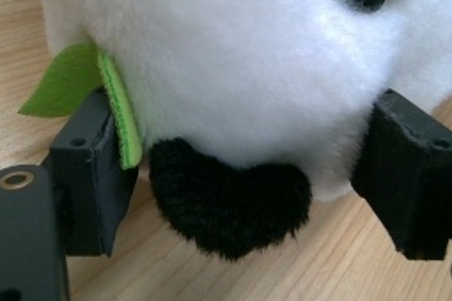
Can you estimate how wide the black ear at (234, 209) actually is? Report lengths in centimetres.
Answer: 1.9 centimeters
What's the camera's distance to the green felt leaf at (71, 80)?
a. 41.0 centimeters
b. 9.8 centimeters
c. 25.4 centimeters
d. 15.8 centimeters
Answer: b
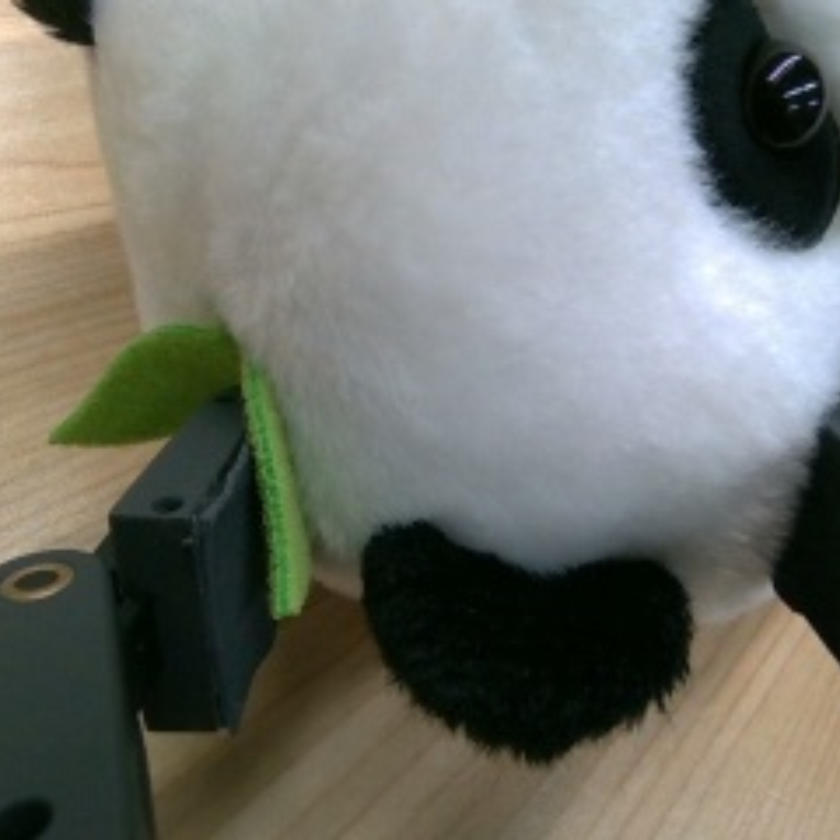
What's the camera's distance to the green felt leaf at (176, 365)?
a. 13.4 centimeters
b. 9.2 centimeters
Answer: b
